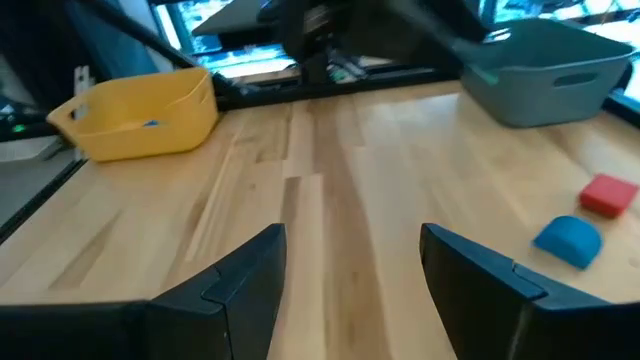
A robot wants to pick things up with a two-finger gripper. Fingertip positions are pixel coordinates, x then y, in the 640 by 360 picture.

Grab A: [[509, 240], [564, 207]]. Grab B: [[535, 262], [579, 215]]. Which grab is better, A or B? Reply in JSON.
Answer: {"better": "B", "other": "slips"}

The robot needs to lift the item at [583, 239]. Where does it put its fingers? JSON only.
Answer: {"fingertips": [[535, 228], [602, 268]]}

